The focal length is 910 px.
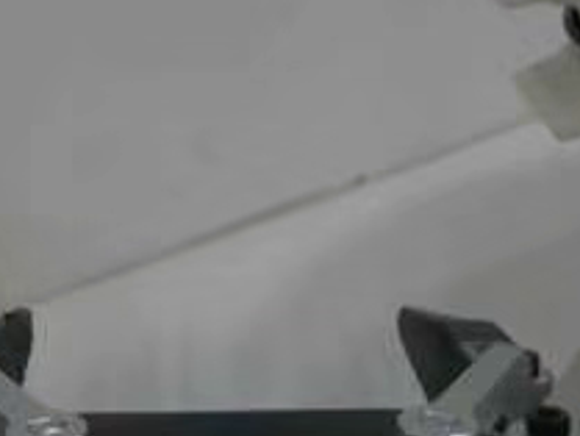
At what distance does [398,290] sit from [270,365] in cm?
9.2

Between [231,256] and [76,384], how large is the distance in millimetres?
158

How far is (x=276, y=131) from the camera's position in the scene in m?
0.719

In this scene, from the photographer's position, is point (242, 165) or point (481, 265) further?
point (242, 165)

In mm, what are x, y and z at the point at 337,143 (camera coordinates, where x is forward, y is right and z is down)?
(728, 35, -60)

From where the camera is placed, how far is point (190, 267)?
0.704 meters

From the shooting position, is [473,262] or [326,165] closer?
[473,262]

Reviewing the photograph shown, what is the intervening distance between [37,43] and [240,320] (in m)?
0.260

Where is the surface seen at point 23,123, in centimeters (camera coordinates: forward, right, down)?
(69.1, -20.9, -7.3)

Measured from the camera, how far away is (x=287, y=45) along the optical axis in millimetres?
693

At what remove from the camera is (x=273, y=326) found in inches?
23.14

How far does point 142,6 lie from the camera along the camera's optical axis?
66.8cm

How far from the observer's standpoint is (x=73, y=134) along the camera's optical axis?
70.0 centimetres

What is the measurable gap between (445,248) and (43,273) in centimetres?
33.2

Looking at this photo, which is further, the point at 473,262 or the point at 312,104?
the point at 312,104

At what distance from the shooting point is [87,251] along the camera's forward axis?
2.425 feet

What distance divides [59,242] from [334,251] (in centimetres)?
23.2

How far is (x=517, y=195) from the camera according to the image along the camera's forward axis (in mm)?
634

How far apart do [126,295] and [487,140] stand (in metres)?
0.304

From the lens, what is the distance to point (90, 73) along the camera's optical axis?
0.683 metres

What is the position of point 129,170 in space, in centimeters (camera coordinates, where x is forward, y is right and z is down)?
(71.7, -12.9, -3.7)
